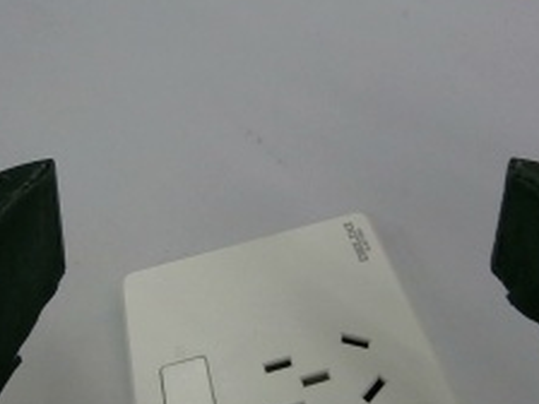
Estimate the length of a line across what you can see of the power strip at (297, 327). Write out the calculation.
True span: about 8.6 cm
Edge pixels: (129, 333), (418, 324)
Span in the image = sqrt((418 - 129)^2 + (333 - 324)^2) = 289 px
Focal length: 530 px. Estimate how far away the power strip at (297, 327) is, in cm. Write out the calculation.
Depth = focal length * true span / span in the image = 530 * 8.6 / 289 = 15.8 cm
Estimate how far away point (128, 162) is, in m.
0.235
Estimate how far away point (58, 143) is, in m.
0.248
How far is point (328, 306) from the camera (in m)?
0.157
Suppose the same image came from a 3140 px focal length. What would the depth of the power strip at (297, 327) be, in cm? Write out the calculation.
Depth = focal length * true span / span in the image = 3140 * 8.6 / 289 = 93.4 cm
